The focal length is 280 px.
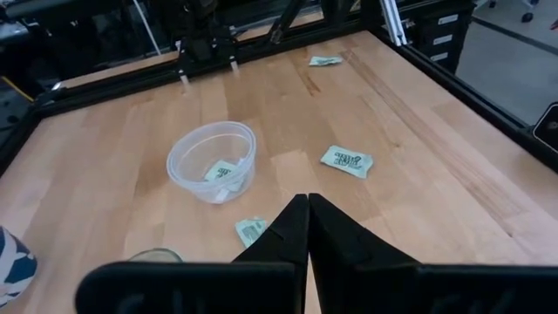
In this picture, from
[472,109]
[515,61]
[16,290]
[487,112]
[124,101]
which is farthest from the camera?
[515,61]

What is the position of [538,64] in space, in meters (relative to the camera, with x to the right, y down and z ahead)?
(1.605, -0.599, 1.749)

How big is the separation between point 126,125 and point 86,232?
0.727 feet

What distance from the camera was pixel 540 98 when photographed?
1.53 m

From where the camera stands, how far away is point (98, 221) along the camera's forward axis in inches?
13.66

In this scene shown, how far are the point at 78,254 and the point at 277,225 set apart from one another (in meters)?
0.34

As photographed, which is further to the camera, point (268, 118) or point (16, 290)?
point (268, 118)

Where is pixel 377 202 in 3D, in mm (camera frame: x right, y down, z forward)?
(101, 45, 297)

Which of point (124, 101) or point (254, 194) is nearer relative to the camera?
point (254, 194)

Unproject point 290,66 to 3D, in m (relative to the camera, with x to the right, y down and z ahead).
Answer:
(0.017, -0.180, 0.546)

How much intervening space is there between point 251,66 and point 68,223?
0.41 m

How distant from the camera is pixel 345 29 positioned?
0.60 meters

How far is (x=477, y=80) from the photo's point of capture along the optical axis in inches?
69.74

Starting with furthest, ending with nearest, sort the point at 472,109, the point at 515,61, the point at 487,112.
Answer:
the point at 515,61 → the point at 472,109 → the point at 487,112

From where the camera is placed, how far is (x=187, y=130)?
1.485 ft

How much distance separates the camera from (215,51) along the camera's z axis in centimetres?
57.1

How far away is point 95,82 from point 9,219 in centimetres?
35.1

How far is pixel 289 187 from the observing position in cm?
33.2

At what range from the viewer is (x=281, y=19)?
565 mm

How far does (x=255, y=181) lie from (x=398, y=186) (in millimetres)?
166

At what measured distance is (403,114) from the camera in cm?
38.9

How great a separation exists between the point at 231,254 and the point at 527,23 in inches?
113.92

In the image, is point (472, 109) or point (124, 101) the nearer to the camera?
point (472, 109)
